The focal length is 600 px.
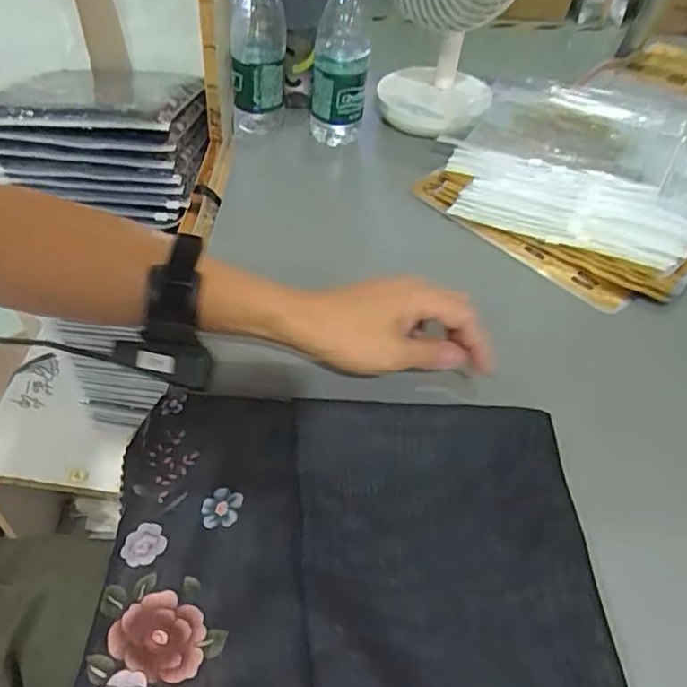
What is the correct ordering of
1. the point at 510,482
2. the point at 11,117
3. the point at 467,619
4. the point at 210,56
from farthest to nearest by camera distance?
the point at 210,56 → the point at 11,117 → the point at 510,482 → the point at 467,619

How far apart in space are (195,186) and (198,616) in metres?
0.44

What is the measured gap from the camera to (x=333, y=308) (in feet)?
1.35

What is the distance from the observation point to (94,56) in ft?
2.23

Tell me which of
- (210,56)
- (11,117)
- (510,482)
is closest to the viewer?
(510,482)

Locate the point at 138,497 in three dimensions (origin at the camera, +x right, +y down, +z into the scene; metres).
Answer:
(-0.141, 0.106, 0.392)

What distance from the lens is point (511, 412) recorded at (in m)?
0.44

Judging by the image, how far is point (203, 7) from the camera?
60.9 centimetres

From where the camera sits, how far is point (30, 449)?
2.664 feet

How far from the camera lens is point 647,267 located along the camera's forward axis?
571 millimetres

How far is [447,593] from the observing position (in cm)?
36.3

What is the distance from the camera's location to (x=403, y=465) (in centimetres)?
42.1

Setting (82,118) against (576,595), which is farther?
(82,118)

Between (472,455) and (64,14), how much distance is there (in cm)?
61.9

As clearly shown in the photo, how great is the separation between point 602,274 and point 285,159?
365 millimetres

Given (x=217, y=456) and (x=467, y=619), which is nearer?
(x=467, y=619)

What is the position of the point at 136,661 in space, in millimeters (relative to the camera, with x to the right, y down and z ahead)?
(-119, 184, 320)

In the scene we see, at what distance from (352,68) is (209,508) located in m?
0.49

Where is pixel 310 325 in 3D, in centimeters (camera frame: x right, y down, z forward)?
(-2.3, -1.1, 41.3)

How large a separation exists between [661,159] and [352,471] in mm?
502

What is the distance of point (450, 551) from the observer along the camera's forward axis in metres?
0.38

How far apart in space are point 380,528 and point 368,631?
7.0cm
